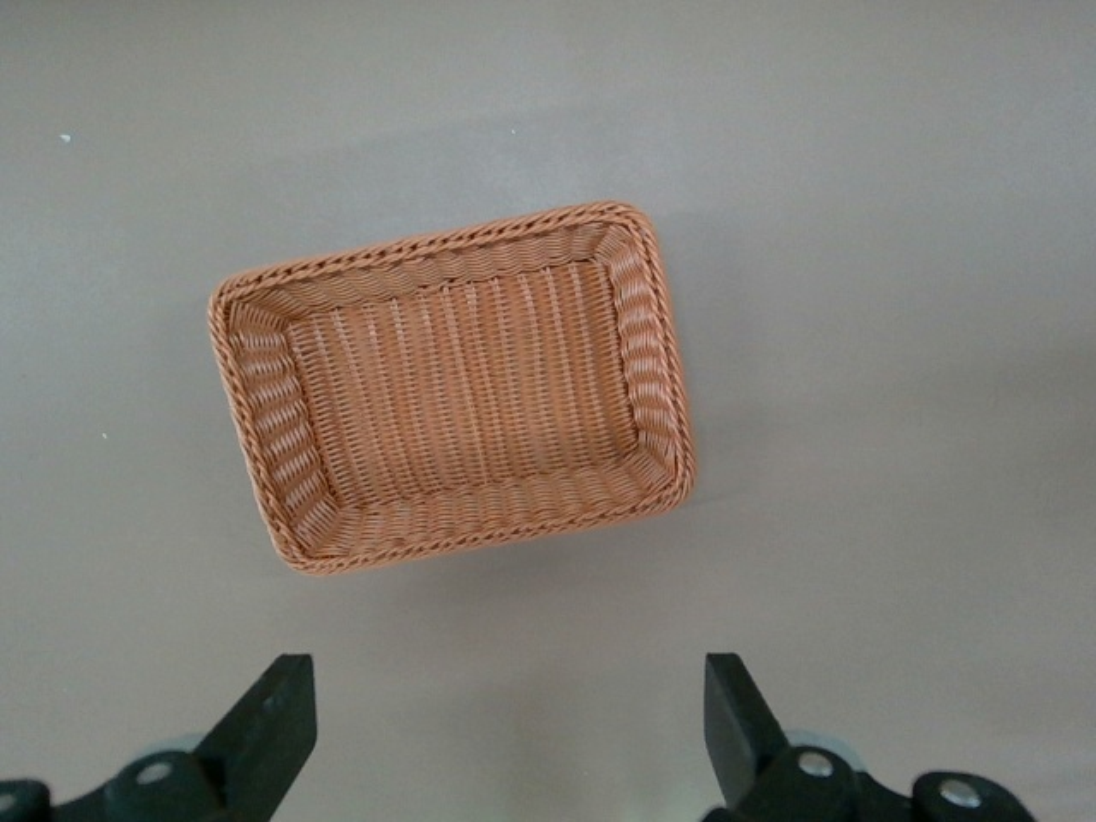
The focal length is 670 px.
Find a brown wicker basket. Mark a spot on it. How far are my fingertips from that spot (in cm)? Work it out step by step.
Where the fingertips would meet: pixel (511, 669), depth: about 16.4 cm
Brown wicker basket: pixel (447, 396), depth: about 56.1 cm
Ahead = object depth - fingertip depth = 56.1 - 16.4 = 39.7 cm
Right of the fingertips: about -7.9 cm
Down from the fingertips: about -8.1 cm
Straight-line distance = sqrt(ahead^2 + right^2 + down^2) = sqrt(39.7^2 + (-7.9)^2 + (-8.1)^2) = 41.3 cm
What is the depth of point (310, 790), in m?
0.623
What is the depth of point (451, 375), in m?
0.558
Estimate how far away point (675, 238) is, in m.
0.543
